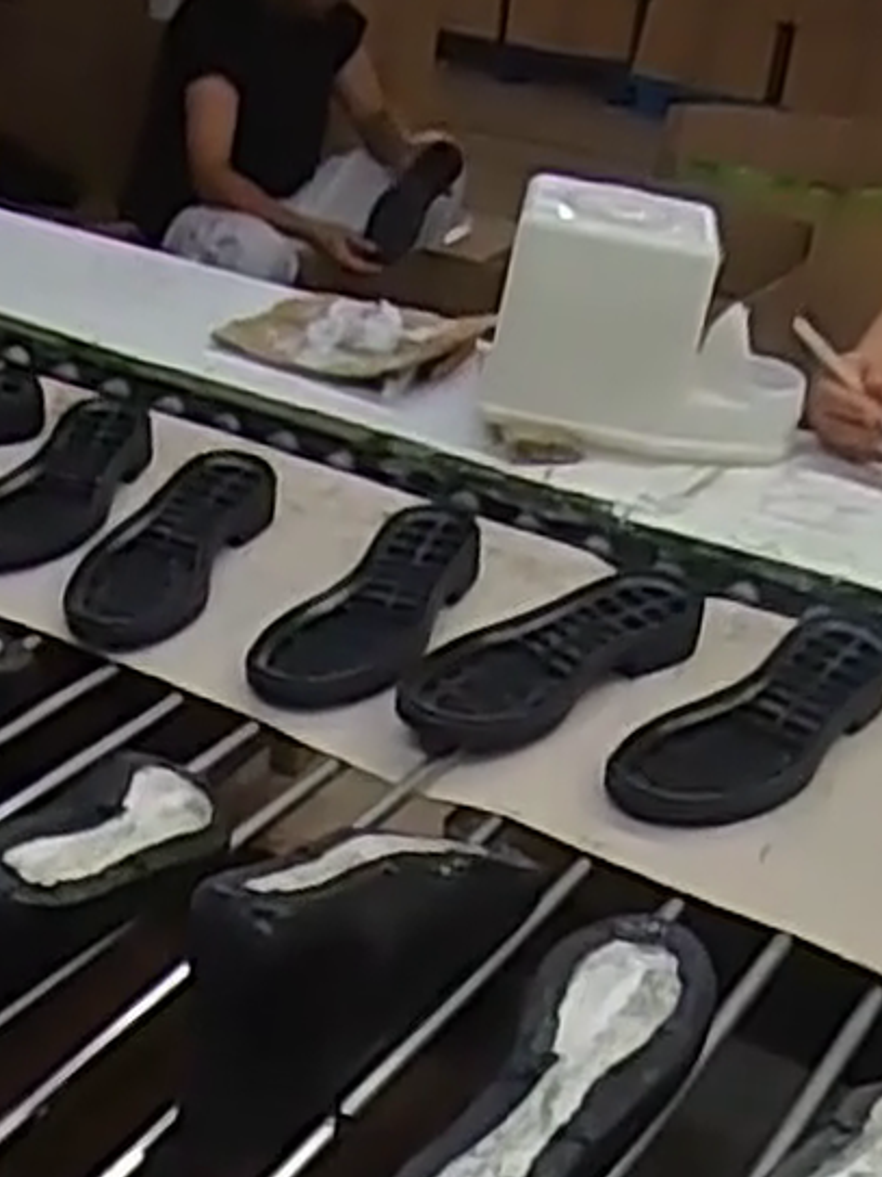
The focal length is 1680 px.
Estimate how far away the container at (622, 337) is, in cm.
131.3
